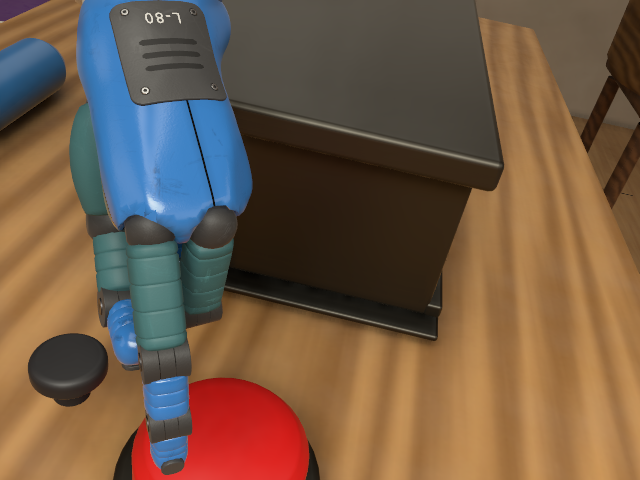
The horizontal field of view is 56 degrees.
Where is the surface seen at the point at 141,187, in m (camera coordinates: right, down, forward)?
(-0.058, -0.017, 0.196)

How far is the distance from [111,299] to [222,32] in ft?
0.37

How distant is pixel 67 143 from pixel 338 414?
388mm

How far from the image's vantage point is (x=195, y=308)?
23.5 centimetres

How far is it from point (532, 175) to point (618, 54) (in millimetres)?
1180

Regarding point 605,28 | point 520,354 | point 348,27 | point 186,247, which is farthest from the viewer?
point 605,28

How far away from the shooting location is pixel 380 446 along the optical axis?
0.37 meters

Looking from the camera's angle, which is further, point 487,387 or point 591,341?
point 591,341

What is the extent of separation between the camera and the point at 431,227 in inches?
16.39

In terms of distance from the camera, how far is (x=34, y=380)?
0.921 ft

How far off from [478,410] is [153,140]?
299 mm

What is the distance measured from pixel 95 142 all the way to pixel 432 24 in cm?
43.8

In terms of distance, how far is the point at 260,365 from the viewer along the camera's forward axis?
0.41m

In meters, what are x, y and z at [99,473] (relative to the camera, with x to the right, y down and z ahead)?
(-0.119, 0.126, 0.327)

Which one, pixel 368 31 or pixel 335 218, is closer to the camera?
pixel 335 218

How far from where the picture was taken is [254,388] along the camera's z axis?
331 millimetres

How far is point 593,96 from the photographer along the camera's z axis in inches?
114.65

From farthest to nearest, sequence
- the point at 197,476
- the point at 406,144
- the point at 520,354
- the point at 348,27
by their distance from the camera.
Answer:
the point at 348,27, the point at 520,354, the point at 406,144, the point at 197,476

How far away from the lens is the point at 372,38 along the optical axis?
1.681 feet

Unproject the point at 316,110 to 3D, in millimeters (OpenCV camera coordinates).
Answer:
(-2, -80, 377)

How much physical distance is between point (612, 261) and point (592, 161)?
2213 mm

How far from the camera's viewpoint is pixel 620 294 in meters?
0.54

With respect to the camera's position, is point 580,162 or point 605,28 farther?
point 605,28
